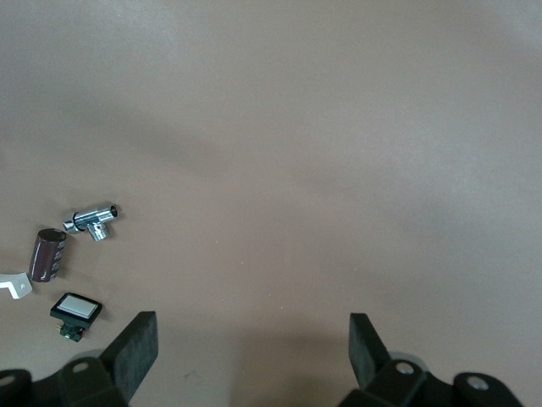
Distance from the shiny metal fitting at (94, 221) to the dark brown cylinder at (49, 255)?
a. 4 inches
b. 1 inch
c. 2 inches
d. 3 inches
d
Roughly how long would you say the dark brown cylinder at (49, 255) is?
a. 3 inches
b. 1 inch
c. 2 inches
a
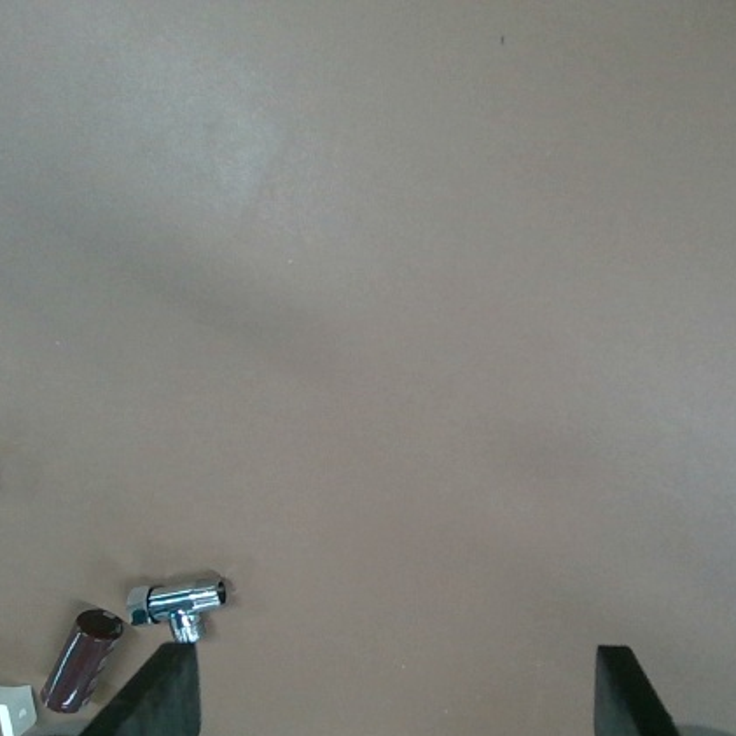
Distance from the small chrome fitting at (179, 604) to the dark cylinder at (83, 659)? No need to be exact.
3 inches
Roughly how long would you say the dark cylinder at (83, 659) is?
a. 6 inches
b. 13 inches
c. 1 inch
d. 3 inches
d
